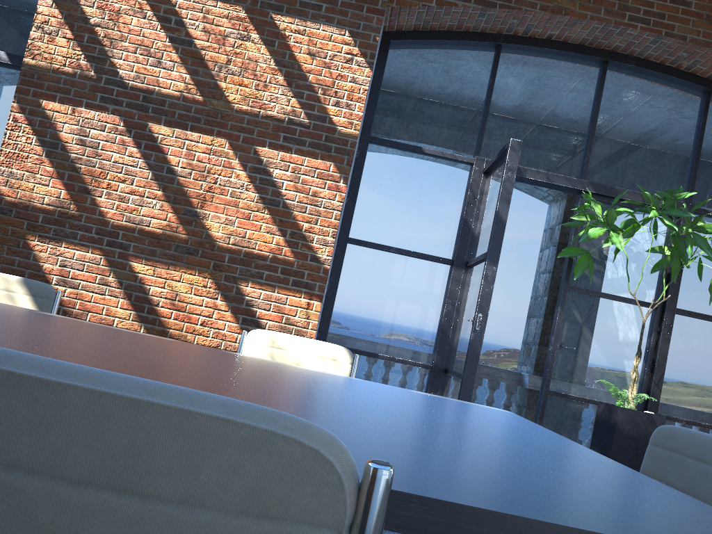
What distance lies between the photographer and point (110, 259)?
4278 millimetres

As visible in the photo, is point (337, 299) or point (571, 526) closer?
point (571, 526)

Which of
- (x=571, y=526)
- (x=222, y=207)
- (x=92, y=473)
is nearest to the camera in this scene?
(x=92, y=473)

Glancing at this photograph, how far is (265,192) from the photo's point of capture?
4.34m

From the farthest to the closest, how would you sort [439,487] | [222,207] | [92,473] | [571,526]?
[222,207] → [439,487] → [571,526] → [92,473]

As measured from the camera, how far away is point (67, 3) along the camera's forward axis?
4383 mm

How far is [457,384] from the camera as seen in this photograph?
4.26m

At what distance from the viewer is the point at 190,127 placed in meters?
4.35

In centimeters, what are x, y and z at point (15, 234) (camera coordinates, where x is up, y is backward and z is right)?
(39, -427, -236)

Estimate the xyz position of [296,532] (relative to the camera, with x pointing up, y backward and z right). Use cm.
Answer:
(-18, -46, -4)

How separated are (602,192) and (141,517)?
16.2ft

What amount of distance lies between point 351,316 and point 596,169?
228 cm

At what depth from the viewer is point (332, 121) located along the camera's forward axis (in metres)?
4.39

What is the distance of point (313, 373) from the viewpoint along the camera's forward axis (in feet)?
7.76

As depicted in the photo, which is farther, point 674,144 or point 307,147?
point 674,144

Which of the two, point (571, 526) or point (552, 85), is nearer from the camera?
point (571, 526)

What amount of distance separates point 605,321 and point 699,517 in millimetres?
4059

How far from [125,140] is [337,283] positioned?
1825 millimetres

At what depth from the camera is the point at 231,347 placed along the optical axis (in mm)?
4267

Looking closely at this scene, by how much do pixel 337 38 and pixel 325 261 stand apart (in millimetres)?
1613

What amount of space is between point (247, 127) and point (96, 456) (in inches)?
164

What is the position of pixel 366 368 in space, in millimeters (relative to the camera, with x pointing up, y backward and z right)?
(-597, -4759, 83)

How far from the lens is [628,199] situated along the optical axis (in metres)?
4.82
